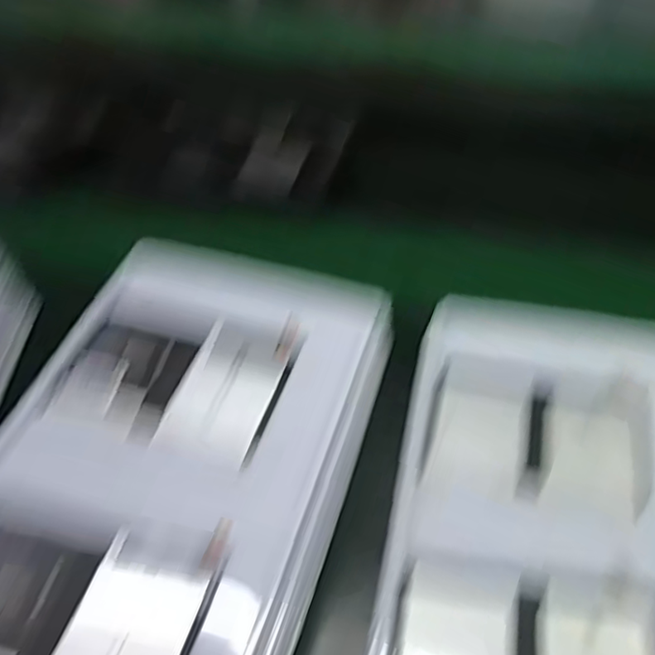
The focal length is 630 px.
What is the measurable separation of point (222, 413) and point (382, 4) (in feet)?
3.983

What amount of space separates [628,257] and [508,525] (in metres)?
0.741

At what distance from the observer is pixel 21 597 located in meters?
0.460

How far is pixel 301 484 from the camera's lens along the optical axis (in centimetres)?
47.7

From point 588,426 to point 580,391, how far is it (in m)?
0.030

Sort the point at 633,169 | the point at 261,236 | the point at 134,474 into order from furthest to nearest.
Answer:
the point at 633,169
the point at 261,236
the point at 134,474

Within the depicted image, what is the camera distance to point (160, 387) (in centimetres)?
53.4

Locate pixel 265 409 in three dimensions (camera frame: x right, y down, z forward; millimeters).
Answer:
(-41, 56, 518)

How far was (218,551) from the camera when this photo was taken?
0.465 meters

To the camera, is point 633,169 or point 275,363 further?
point 633,169

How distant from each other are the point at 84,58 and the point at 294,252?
0.388m

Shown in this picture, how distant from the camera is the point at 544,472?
500 millimetres

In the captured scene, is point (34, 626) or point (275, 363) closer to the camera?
point (34, 626)

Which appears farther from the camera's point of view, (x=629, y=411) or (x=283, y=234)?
(x=283, y=234)

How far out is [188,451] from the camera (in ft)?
1.668

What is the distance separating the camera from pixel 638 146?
1.030 meters

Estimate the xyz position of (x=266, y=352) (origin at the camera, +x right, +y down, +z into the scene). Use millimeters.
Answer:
(-44, 14, 539)

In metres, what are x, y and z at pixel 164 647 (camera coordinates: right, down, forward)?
(-0.090, 0.184, 0.445)

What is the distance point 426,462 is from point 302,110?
1.548 ft

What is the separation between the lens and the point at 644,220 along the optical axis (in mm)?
1031

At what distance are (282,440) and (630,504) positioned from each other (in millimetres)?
267

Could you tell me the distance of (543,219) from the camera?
1.138 metres

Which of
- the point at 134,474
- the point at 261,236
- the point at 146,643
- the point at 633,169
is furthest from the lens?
the point at 633,169
